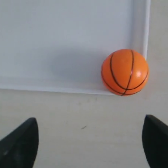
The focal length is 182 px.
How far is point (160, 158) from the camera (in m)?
0.096
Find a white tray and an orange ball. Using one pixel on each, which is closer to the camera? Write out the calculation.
White tray: at (47, 44), depth ≈ 28.9 cm
Orange ball: at (124, 72), depth ≈ 20.8 cm
Comparison: 20.8 < 28.9
Closer: orange ball
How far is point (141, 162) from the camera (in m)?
0.256
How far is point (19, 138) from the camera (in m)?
0.090
